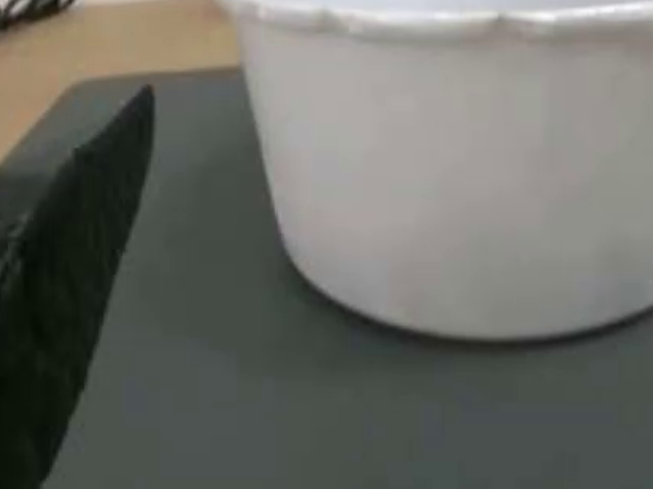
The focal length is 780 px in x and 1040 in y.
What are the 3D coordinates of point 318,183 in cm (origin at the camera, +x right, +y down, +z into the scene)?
(-0.2, -1.6, 26.9)

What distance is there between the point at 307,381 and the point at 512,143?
0.094m

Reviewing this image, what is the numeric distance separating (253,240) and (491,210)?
139mm

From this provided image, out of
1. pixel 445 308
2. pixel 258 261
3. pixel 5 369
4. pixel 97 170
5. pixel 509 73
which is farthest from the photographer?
pixel 258 261

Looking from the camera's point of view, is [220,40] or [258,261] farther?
[220,40]

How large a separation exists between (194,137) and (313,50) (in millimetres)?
230

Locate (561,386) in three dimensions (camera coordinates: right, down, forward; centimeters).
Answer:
(7.8, 3.5, 25.5)

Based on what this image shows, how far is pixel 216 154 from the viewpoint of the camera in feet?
1.429

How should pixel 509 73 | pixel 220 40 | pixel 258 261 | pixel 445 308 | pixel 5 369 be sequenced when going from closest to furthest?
pixel 5 369
pixel 509 73
pixel 445 308
pixel 258 261
pixel 220 40

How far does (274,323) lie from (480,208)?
3.68 inches

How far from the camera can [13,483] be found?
92 mm

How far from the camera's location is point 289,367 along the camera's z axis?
278 mm

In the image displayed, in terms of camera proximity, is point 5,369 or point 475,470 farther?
point 475,470

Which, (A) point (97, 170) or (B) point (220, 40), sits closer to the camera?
(A) point (97, 170)

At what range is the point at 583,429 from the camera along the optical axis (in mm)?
239

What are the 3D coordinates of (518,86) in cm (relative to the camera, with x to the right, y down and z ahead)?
(5.7, -3.5, 22.3)

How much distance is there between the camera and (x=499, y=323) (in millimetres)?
265

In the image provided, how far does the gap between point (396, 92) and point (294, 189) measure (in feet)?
0.207

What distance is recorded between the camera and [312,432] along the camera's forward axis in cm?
25.3

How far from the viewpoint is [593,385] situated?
253mm

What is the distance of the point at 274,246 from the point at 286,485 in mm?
124

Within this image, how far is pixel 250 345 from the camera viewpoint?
0.954 feet

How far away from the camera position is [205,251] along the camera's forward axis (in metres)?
0.350
